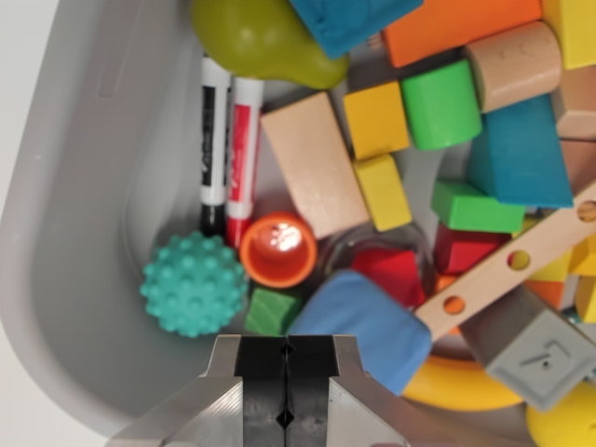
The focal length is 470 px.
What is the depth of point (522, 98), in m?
0.29
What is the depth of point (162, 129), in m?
0.32
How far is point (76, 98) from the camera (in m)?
0.21
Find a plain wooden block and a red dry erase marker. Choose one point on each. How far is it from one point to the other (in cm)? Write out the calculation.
Plain wooden block: at (303, 132), depth ≈ 30.1 cm
Red dry erase marker: at (249, 88), depth ≈ 29.7 cm
Difference in the image plane ≈ 4.3 cm
Depth difference = 30.1 − 29.7 = 0.4 cm
Distance = √(difference in the image plane² + depth difference²) = √(4.3² + 0.4²) = 4.3 cm
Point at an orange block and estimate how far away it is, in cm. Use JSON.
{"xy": [441, 25], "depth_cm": 28.2}
